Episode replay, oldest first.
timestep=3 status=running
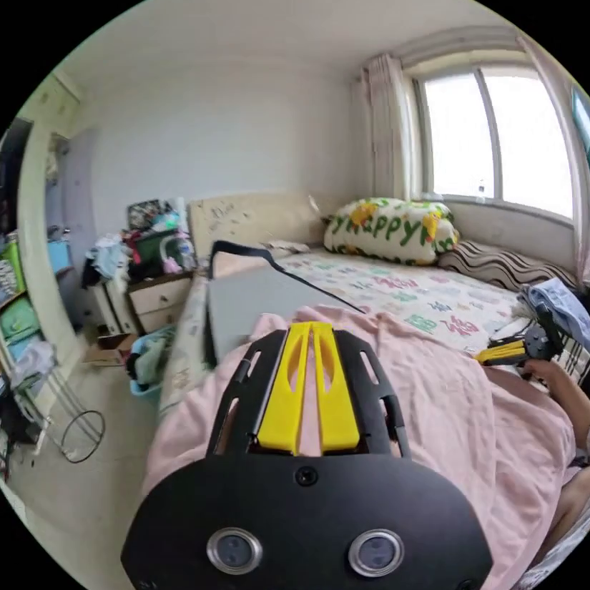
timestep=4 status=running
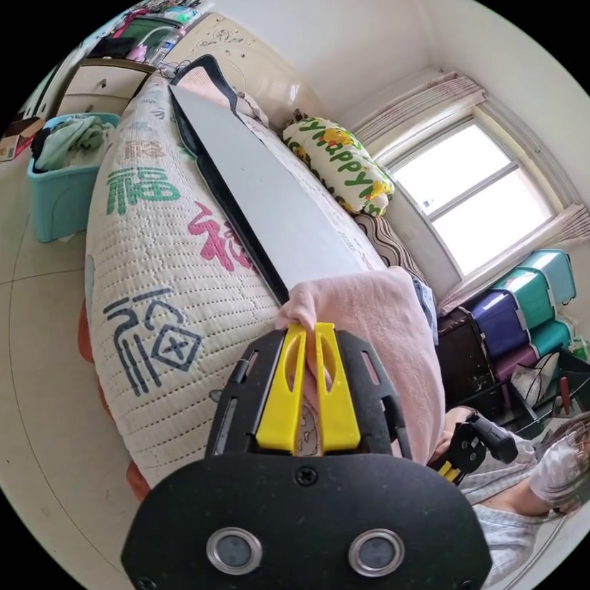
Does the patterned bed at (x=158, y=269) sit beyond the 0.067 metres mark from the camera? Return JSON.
{"answer": true}
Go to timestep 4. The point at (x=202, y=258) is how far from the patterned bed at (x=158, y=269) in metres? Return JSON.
{"answer_m": 0.05}
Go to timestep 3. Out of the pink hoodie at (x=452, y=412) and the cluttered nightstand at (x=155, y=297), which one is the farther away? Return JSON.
{"answer": "cluttered nightstand"}
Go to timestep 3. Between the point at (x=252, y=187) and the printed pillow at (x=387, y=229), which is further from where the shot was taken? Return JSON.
{"answer": "point at (x=252, y=187)"}
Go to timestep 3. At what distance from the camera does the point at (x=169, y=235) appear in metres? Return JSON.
{"answer_m": 1.46}
